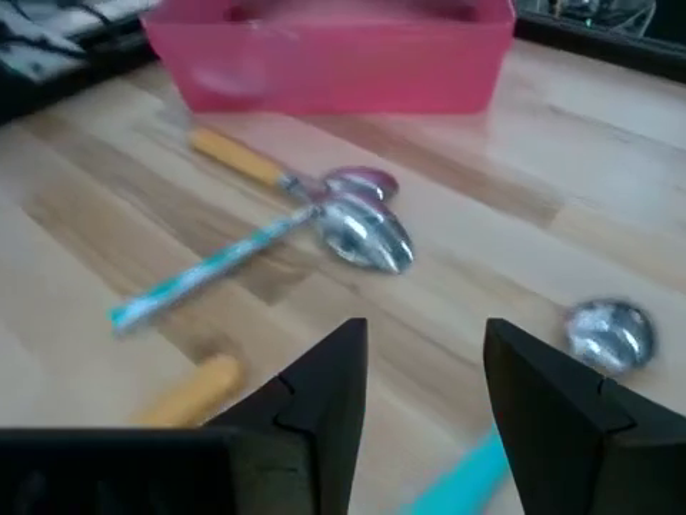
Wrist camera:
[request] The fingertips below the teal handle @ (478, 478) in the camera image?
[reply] no
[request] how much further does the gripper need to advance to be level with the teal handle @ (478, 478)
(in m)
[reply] 0.032 m
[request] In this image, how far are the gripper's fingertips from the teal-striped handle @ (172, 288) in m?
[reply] 0.161 m
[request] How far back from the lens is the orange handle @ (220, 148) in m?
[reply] 0.307 m
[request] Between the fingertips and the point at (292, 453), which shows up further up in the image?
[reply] the fingertips
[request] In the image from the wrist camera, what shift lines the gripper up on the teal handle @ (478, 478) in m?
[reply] right: 0.023 m and down: 0.076 m
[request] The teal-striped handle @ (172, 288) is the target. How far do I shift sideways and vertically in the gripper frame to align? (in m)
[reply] left: 0.114 m and down: 0.036 m
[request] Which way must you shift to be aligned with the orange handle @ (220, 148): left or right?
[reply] left
